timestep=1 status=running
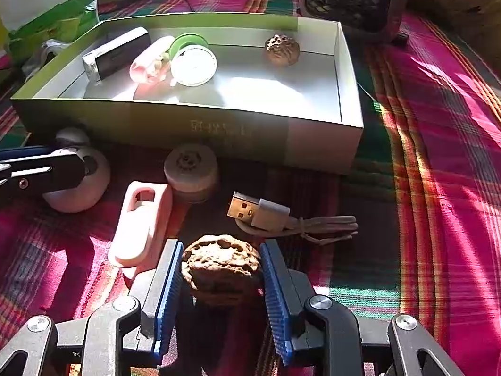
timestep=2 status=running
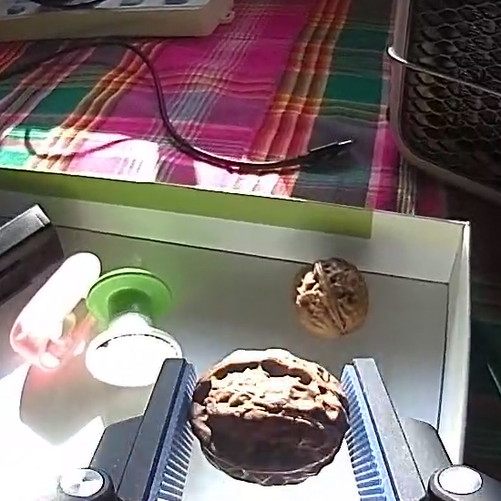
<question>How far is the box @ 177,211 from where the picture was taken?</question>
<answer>It's 239 mm away.</answer>
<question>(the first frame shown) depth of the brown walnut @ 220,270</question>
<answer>Roughly 100 mm from the viewpoint.</answer>
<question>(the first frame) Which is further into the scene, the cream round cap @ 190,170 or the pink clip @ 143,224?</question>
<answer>My answer is the cream round cap.</answer>
